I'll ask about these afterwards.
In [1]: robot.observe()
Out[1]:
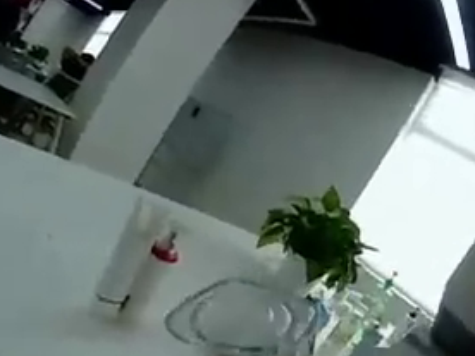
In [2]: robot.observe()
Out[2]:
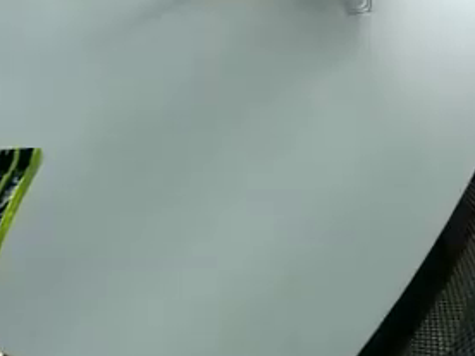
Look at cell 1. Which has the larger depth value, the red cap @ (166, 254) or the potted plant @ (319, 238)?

The potted plant

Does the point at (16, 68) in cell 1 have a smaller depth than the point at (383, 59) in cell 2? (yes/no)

No

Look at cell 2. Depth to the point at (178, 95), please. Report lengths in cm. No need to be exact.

About 26 cm

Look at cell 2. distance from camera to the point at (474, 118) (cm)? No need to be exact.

About 21 cm

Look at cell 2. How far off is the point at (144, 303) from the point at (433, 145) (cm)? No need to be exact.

About 19 cm

